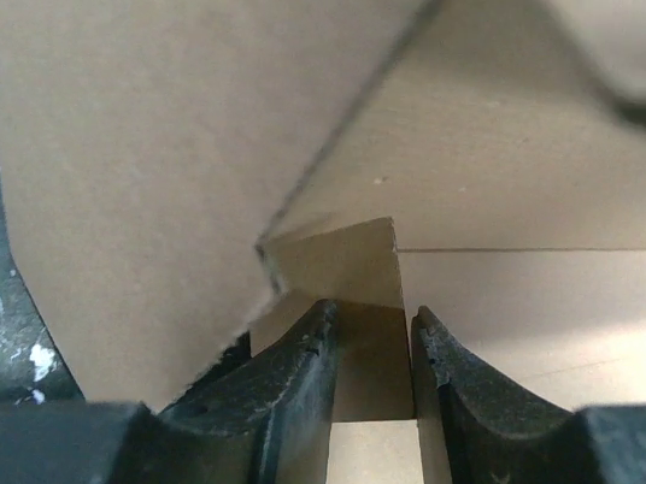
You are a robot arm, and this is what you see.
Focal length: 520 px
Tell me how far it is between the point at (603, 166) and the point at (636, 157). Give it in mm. 11 millimeters
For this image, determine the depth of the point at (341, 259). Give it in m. 0.145 meters
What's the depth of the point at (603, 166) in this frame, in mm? 161 millimeters
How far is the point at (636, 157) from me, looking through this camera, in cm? 15.9 centimeters
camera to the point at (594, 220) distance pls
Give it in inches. 8.4 inches
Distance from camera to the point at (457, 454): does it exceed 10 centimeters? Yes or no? no
